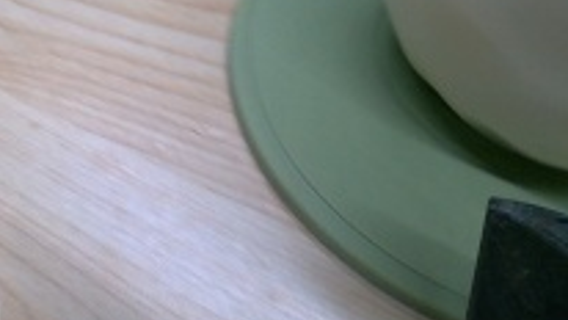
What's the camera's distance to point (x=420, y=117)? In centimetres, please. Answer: 15.4 cm
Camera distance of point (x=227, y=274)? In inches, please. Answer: 5.0 in
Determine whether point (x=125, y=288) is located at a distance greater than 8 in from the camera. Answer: nope
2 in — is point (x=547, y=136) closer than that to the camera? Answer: nope
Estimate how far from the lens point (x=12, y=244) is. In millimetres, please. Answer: 122 mm
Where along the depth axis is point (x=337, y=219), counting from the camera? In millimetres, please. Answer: 134 mm
